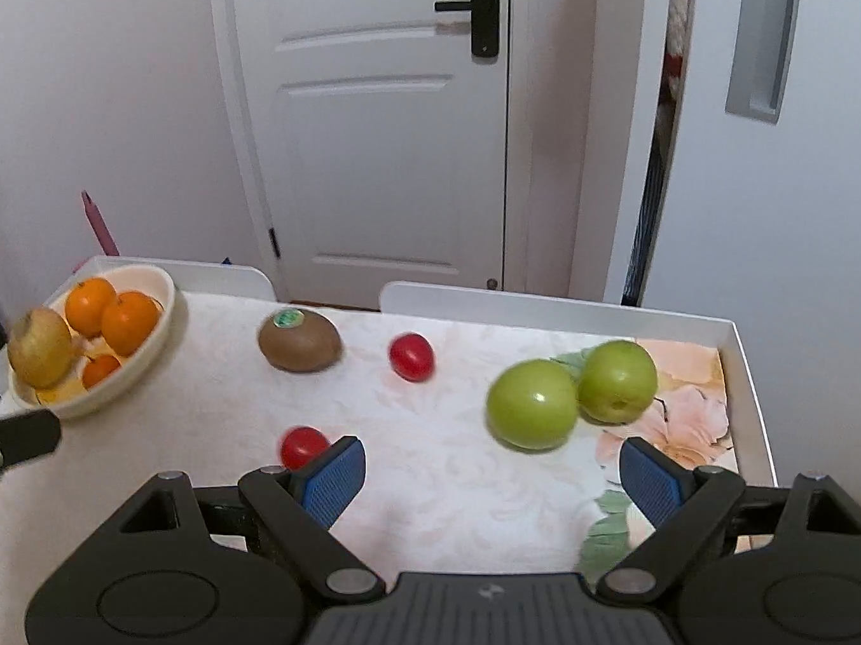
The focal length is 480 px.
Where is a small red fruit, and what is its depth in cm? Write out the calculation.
Location: (413, 361)
Edges: (405, 334), (418, 381)
Apparent span = sqrt((418 - 405)^2 + (381 - 334)^2) = 49 px
True span ≈ 3.3 cm
Distance = focal length * true span / apparent span = 480 * 3.3 / 49 = 32.3 cm
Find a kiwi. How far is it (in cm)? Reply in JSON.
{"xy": [297, 338], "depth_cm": 30.8}
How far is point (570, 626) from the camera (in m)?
0.049
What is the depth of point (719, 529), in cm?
7.1
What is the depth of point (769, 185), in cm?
31.1
